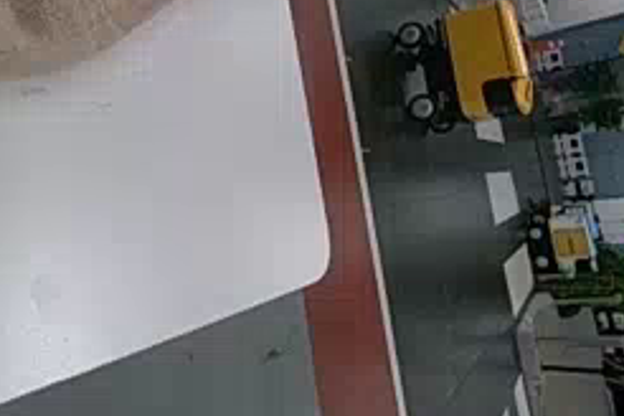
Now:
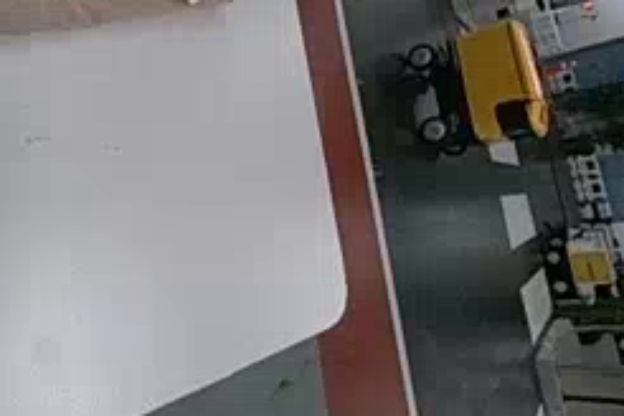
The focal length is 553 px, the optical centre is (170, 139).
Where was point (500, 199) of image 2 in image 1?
[486, 176]
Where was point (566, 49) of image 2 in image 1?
[554, 28]
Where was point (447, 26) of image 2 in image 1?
[437, 5]
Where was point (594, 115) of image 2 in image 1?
[579, 93]
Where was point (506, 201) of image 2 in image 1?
[490, 178]
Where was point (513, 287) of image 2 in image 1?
[496, 263]
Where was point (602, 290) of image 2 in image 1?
[582, 265]
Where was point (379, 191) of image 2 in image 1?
[366, 169]
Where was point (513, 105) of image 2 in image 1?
[499, 82]
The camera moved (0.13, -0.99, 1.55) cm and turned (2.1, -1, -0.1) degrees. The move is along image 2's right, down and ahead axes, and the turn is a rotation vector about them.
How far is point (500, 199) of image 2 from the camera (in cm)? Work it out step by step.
Same point in image 1: (486, 176)
Lens distortion: small
Without the rotation = (486, 176) rotated by (-2.1, 1, 0.1) degrees = (500, 197)
Parallax in y = 197 - 199 = -2 px, too small to triangulate
Estimated depth ≈ 566.3 cm
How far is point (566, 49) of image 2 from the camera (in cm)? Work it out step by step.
Same point in image 1: (554, 28)
Lens distortion: small
Without the rotation = (554, 28) rotated by (-2.1, 1, 0.1) degrees = (566, 48)
Parallax in y = 48 - 49 = -1 px, too small to triangulate
Estimated depth ≈ 1161.7 cm
